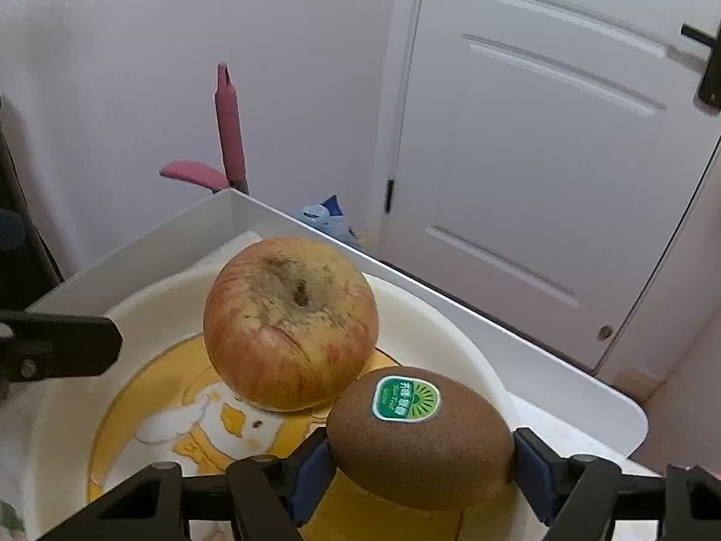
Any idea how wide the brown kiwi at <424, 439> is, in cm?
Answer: 5.6 centimetres
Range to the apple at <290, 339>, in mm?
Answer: 151 millimetres
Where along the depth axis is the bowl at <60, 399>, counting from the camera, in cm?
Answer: 14.3 centimetres
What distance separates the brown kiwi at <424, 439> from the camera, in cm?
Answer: 11.8 centimetres
